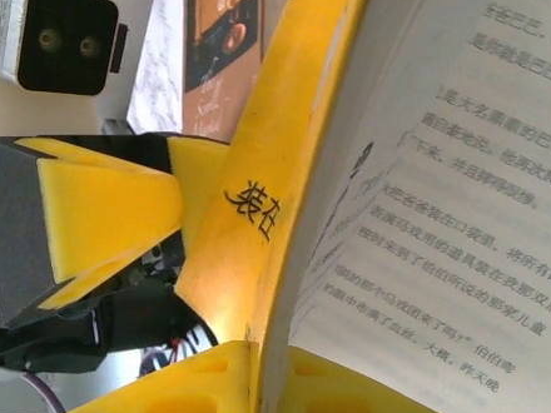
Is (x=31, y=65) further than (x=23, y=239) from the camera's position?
Yes

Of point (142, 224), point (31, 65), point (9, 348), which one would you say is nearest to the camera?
point (142, 224)

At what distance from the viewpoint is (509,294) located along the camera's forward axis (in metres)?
0.195

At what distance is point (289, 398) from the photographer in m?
0.072

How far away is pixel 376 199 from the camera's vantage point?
0.786 ft

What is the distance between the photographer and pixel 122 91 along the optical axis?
0.614m

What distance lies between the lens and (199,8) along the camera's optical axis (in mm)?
389

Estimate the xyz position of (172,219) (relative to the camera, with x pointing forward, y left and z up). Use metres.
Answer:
(0.138, 0.029, -0.004)

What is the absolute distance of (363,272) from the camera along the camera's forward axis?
247mm

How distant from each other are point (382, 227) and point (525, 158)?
2.83 inches

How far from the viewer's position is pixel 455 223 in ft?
0.696

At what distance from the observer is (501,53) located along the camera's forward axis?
194 mm

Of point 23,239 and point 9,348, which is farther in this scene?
point 9,348

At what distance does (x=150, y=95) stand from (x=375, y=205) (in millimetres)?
344

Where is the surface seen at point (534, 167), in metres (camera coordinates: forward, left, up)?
(0.186, -0.096, 0.015)

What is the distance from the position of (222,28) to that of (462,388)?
0.274 metres

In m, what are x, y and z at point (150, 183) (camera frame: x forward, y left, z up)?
(0.135, 0.035, 0.006)

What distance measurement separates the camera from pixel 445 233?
21.6 centimetres

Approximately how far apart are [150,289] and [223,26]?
22.2 cm

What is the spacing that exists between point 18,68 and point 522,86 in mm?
193

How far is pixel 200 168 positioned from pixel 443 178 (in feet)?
0.342

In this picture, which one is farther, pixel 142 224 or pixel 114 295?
pixel 114 295

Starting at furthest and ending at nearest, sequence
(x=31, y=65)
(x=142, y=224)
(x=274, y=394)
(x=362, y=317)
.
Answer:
(x=362, y=317) → (x=31, y=65) → (x=142, y=224) → (x=274, y=394)
